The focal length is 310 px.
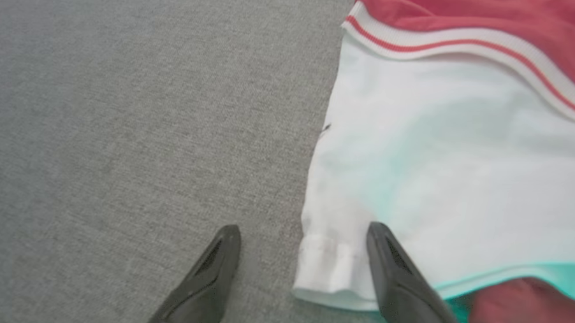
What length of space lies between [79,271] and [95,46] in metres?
0.131

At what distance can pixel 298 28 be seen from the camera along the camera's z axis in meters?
0.176

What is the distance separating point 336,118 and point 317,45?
0.054 metres

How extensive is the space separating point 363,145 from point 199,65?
0.092m

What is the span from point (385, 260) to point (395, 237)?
0.034ft

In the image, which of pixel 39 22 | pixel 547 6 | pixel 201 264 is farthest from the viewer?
pixel 39 22

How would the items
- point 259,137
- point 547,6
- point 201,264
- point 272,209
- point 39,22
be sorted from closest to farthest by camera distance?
point 201,264 < point 272,209 < point 259,137 < point 547,6 < point 39,22

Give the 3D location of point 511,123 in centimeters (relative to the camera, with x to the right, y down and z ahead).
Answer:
(7.9, -1.3, 11.0)

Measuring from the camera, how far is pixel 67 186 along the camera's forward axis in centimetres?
12.3

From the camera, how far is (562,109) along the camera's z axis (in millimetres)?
110

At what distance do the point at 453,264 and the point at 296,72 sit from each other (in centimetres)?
10.5

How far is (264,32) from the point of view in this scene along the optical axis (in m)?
0.176

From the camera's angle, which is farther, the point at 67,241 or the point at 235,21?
the point at 235,21

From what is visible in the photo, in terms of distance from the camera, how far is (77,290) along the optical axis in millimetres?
98

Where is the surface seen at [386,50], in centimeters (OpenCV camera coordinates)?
(4.4, -4.8, 14.5)

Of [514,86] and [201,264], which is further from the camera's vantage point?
[514,86]

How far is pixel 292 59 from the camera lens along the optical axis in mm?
158

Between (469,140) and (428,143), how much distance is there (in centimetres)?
1.4

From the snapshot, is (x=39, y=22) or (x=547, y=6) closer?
(x=547, y=6)

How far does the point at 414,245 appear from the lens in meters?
0.094

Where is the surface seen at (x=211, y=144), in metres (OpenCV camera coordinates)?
(-0.030, -0.007, 0.128)

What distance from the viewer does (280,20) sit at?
182 mm

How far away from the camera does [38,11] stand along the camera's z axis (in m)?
0.219
